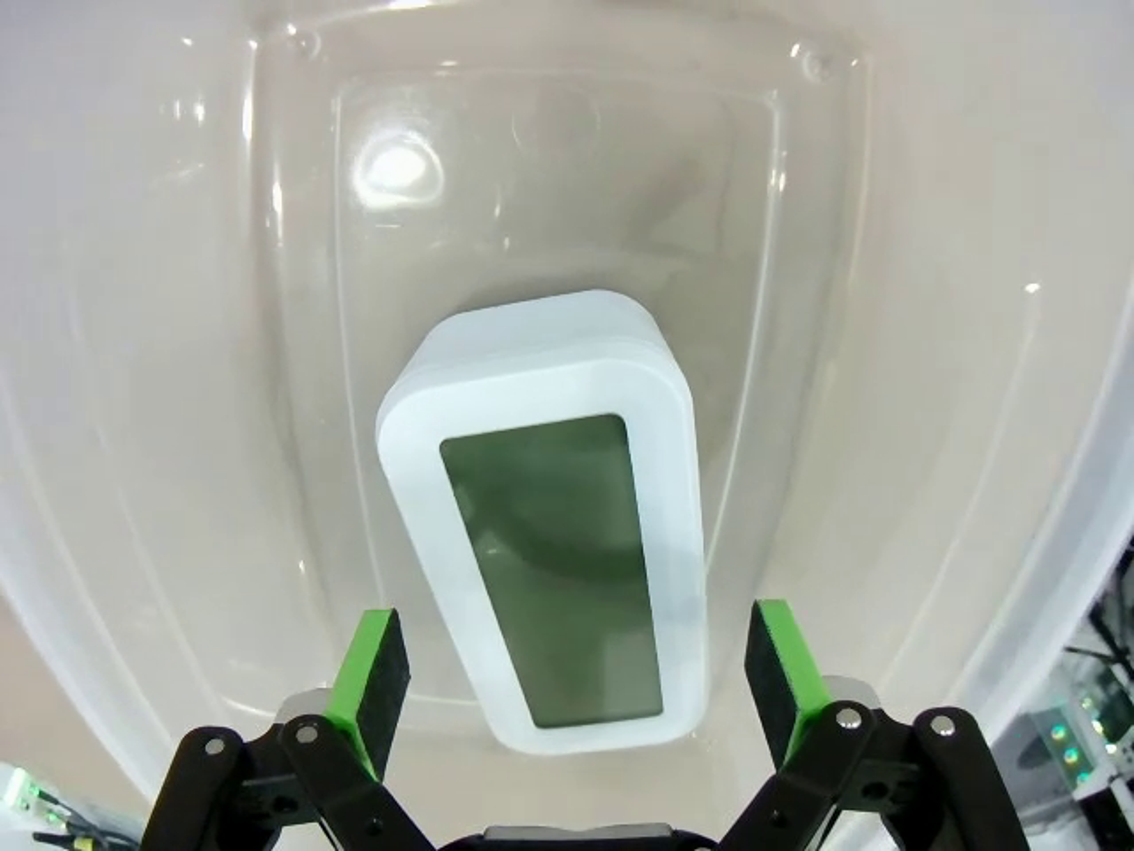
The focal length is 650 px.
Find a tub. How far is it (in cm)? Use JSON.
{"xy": [922, 532], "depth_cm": 19.8}
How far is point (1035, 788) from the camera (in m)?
1.907
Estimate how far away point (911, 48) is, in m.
0.127
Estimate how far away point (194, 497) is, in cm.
20.4
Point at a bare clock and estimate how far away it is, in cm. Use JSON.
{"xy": [546, 523], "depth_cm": 14.7}
